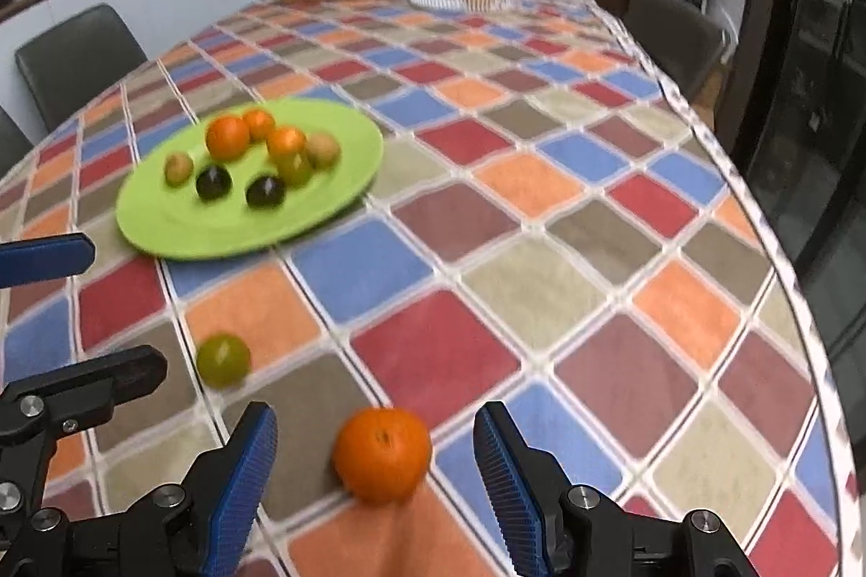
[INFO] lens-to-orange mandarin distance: 160 mm
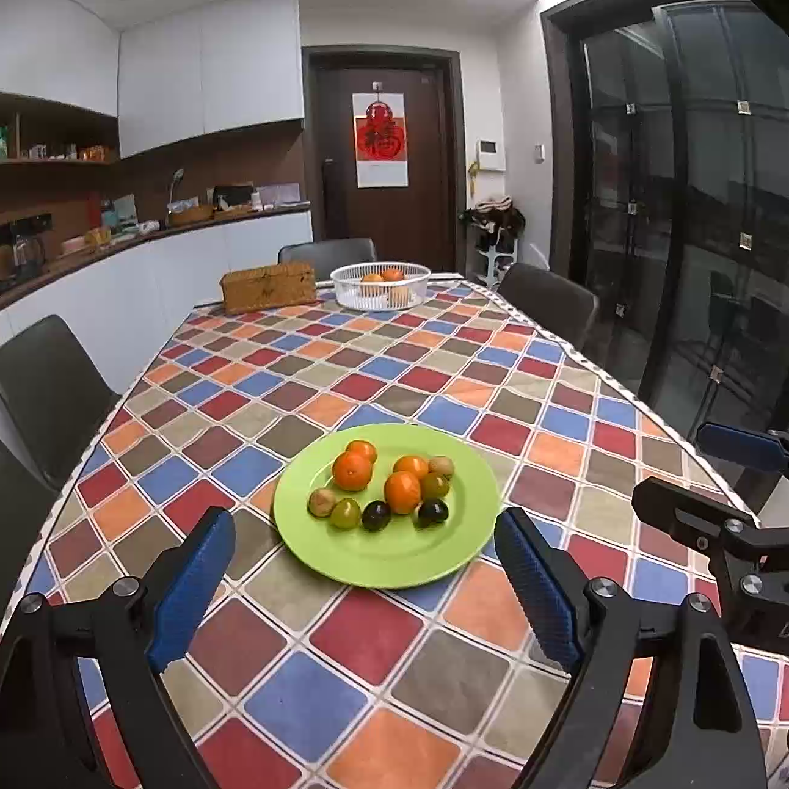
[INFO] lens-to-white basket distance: 885 mm
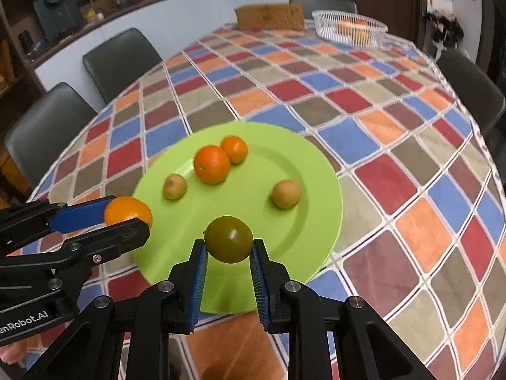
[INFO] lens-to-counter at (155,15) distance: 953 mm
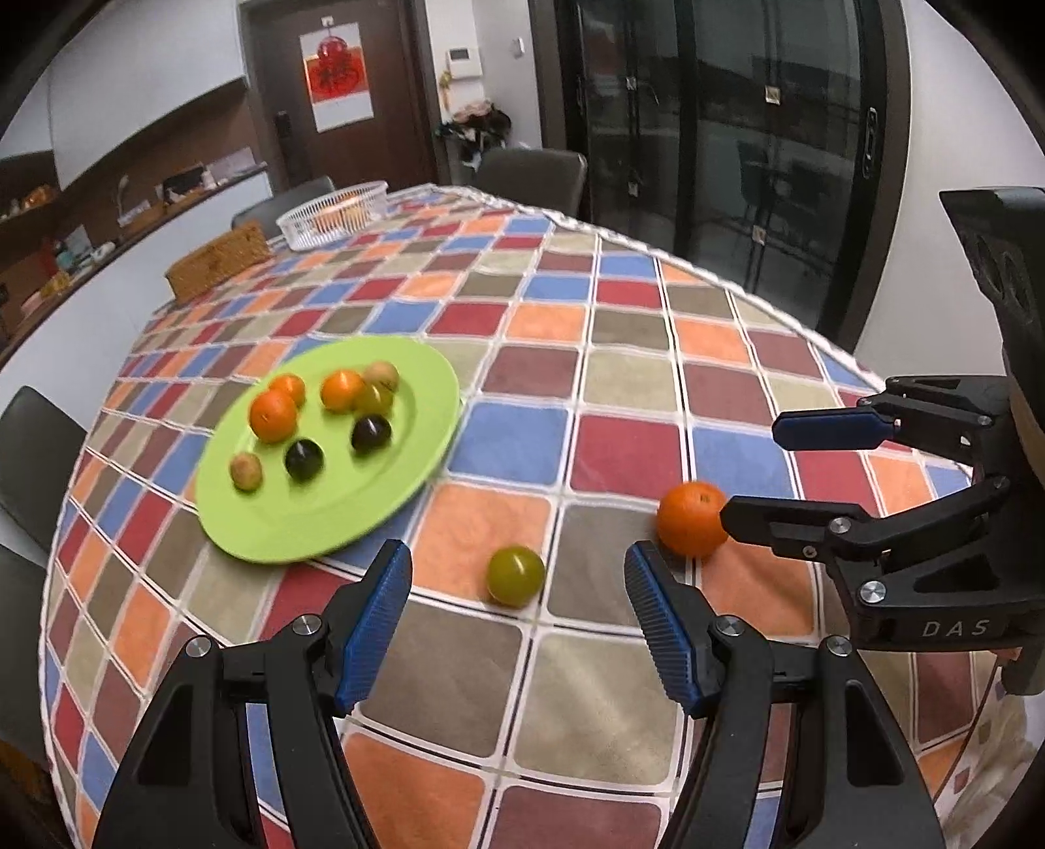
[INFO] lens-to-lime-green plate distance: 288 mm
